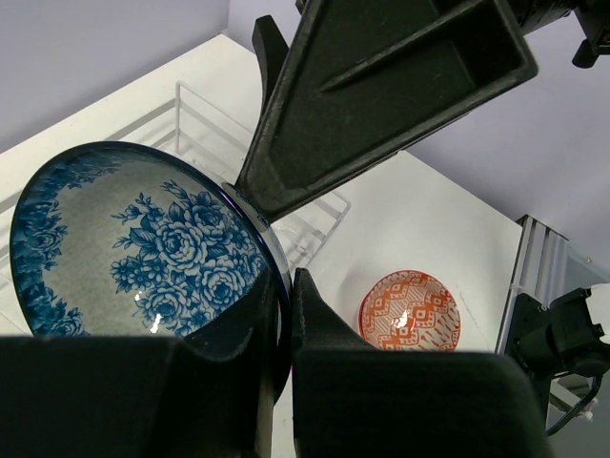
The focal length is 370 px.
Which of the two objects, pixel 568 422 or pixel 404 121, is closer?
pixel 404 121

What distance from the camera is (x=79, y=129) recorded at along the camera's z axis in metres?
0.532

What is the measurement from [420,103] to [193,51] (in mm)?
708

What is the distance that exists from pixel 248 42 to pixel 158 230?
72.7 cm

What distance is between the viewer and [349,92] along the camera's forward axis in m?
0.100

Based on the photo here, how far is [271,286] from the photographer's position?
0.118m

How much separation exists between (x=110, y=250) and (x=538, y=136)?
676 millimetres

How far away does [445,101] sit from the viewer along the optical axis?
0.102 m

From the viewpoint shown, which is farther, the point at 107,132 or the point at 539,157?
the point at 539,157

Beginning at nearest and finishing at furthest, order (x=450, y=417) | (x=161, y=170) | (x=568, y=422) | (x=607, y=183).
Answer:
(x=450, y=417) → (x=161, y=170) → (x=568, y=422) → (x=607, y=183)

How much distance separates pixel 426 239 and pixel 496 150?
221 mm

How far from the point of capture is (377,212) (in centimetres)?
61.1

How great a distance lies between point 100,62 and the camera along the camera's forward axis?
1.795ft

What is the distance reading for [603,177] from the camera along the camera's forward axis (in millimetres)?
608

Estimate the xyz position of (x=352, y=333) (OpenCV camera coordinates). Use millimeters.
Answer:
(11, 23, 83)

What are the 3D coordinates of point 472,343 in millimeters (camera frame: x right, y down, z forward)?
(241, 160, 529)

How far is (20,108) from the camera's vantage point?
480 mm

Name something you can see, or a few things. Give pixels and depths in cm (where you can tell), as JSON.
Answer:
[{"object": "blue-and-white bowl", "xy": [144, 248], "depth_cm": 16.6}, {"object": "clear rack", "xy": [315, 215]}]
